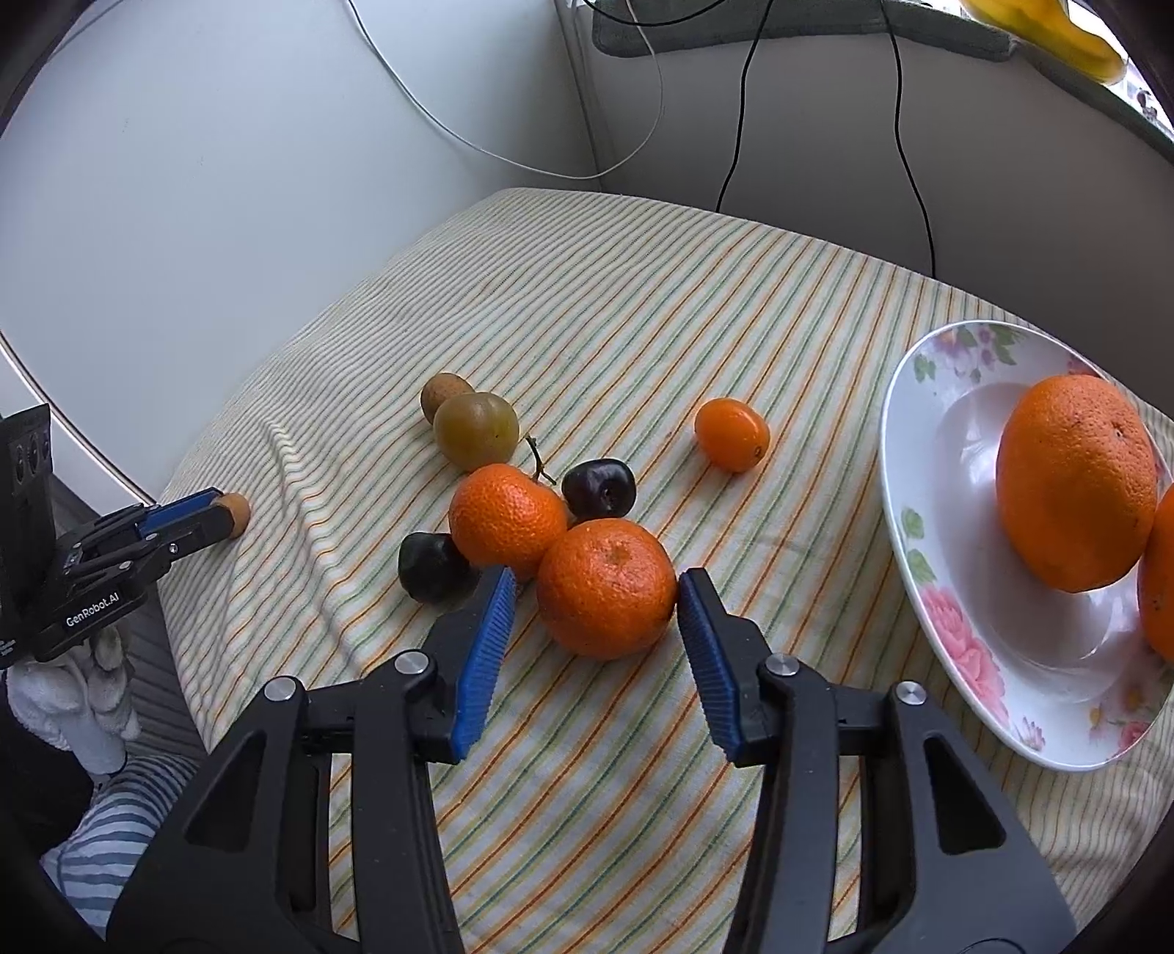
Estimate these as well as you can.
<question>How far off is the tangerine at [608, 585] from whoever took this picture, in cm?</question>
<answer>It's roughly 10.7 centimeters from the lens.</answer>
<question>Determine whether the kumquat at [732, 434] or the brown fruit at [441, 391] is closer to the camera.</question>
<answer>That's the kumquat.</answer>
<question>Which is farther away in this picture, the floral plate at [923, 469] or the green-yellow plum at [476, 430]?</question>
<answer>The green-yellow plum is more distant.</answer>
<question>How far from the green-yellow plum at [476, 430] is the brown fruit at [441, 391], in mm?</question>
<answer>Just about 37 millimeters.</answer>
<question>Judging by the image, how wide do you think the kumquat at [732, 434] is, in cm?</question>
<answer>Just about 2.8 centimeters.</answer>
